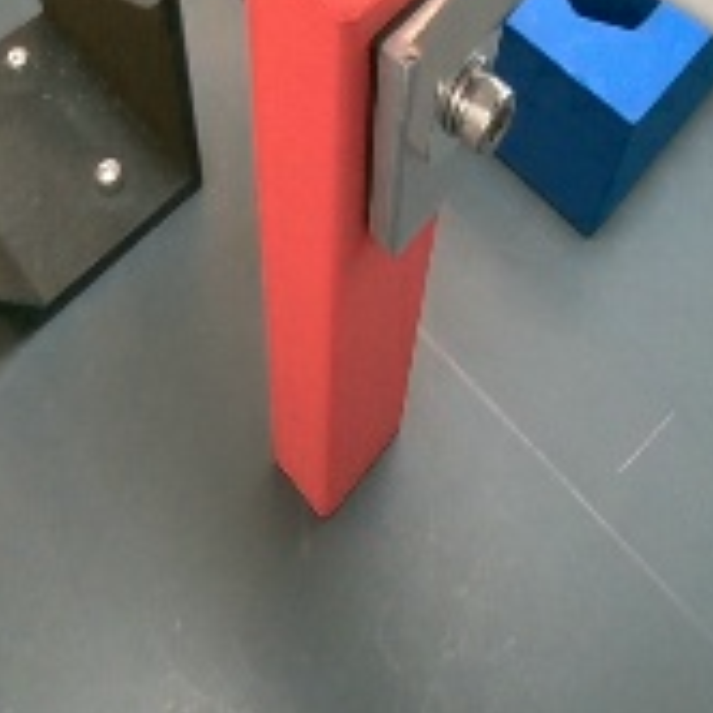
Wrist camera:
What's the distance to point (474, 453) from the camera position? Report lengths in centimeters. Its depth is about 24.1 centimeters.
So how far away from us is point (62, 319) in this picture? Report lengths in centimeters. I'd estimate 25.2 centimeters.
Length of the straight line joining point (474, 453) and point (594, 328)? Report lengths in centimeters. That's roughly 6.6 centimeters.
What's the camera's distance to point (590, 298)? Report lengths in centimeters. 27.1 centimeters.
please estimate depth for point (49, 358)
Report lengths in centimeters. Estimated at 24.5 centimeters.
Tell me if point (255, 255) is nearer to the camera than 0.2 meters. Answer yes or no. No.
